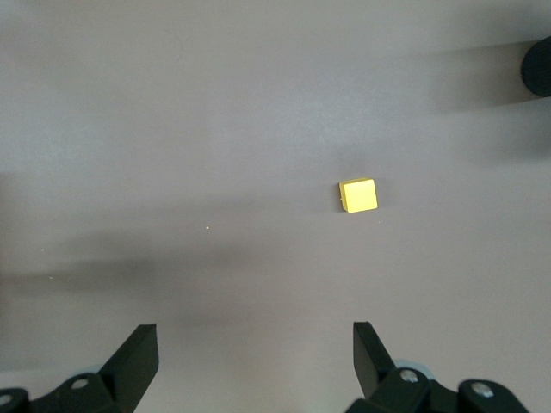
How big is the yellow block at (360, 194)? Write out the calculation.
True size ≈ 5.6 cm
Edge pixels: (341, 197), (375, 192)
Size in pixels = sqrt((375 - 341)^2 + (197 - 192)^2) = 34 px
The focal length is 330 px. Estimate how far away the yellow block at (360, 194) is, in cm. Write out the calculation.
Distance from the camera = focal length * true size / size in pixels = 330 * 5.6 / 34 = 54.4 cm
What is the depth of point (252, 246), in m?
0.61
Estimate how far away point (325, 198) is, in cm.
60.1
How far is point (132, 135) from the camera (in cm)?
58.4
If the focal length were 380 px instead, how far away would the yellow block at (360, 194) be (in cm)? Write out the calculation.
Distance from the camera = focal length * true size / size in pixels = 380 * 5.6 / 34 = 62.6 cm
